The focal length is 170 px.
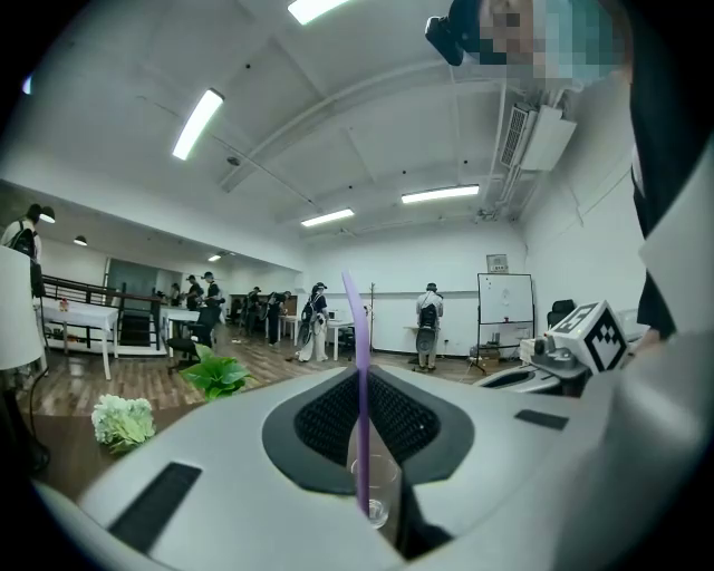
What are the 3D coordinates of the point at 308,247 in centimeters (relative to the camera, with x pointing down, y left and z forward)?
(-116.4, 160.4, 512.5)

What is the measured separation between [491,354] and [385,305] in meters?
2.507

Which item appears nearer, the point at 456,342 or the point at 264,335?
the point at 456,342

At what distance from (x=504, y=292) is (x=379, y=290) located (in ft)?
8.608

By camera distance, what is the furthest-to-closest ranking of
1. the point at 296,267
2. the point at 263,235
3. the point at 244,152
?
the point at 296,267
the point at 263,235
the point at 244,152

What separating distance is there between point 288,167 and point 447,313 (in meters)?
4.317

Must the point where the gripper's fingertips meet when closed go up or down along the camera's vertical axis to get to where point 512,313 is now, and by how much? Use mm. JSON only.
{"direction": "down", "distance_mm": 496}

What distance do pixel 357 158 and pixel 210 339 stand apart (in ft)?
11.805

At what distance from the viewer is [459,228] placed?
337.1 centimetres

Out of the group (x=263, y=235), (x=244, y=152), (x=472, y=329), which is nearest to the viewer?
(x=244, y=152)

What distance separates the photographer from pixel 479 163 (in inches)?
82.42

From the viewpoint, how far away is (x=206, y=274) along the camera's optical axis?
9.484ft

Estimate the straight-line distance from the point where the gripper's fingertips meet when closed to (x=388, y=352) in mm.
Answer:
4083

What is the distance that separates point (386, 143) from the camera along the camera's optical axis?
2.076 m

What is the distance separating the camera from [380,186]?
2909mm

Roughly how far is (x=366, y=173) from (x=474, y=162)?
1.882 meters

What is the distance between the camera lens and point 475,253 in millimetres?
3185

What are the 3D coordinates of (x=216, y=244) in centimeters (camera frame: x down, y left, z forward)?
(-79.9, 290.3, 279.7)

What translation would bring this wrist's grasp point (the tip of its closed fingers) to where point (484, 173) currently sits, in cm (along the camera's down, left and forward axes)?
(-189.3, -207.2, 200.9)

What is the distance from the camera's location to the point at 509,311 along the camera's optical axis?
2.448 m

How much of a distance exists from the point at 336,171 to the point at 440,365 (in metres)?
4.148

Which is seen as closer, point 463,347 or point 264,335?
point 463,347

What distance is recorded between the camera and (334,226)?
4.313 meters

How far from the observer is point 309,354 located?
10.122ft

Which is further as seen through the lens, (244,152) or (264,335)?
(264,335)

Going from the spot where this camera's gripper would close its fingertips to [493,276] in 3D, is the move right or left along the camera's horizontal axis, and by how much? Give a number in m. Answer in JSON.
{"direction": "right", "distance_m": 2.432}

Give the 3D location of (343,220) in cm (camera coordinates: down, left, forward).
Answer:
(-163.2, 41.8, 414.9)
